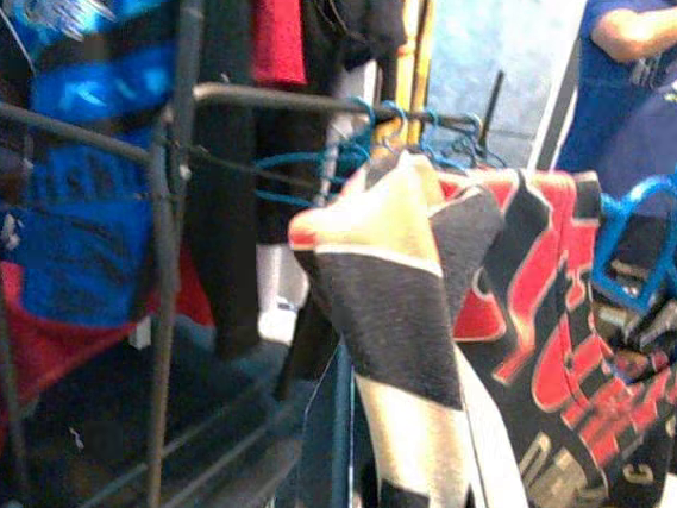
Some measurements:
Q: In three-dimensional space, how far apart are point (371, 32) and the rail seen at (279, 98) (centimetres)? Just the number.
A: 35.1
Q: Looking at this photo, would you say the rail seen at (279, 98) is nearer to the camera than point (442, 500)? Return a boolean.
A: false
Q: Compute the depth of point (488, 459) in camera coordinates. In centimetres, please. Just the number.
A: 7.0
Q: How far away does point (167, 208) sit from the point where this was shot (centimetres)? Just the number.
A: 49.1
